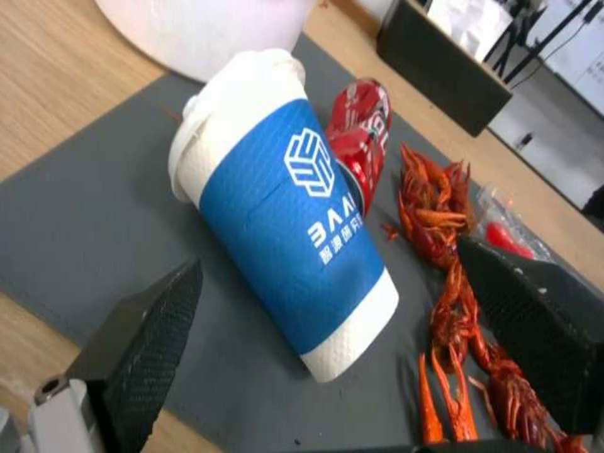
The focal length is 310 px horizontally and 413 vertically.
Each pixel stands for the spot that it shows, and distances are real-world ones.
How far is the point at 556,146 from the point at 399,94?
109.16 inches

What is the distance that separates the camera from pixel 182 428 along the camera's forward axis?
0.445 feet

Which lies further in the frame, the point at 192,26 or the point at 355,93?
the point at 355,93

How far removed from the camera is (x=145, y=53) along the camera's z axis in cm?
24.6

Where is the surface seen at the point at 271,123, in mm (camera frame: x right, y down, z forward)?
(-14, -37, 142)

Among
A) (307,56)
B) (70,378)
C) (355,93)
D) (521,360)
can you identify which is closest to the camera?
(70,378)

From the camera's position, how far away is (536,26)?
202.2cm

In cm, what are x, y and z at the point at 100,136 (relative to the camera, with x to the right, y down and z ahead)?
(-12.8, -4.5, 19.2)

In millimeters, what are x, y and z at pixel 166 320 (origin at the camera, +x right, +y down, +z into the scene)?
(-41, 20, 92)

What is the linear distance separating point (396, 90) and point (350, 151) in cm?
34.0

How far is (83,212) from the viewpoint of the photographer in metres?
0.163

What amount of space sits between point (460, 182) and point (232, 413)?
0.319 meters

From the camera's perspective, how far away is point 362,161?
205 millimetres

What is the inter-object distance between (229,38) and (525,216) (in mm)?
475

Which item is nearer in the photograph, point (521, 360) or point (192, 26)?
point (521, 360)

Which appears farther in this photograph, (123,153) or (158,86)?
(158,86)

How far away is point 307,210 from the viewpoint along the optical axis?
14.4 centimetres

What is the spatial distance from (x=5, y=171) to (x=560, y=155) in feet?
10.789

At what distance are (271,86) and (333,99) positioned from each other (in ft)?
0.792

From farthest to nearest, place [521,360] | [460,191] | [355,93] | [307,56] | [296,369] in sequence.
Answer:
1. [307,56]
2. [460,191]
3. [355,93]
4. [296,369]
5. [521,360]

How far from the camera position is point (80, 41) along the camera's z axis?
8.98 inches

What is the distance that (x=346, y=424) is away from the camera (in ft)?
0.559

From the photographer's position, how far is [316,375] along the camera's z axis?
0.157 meters
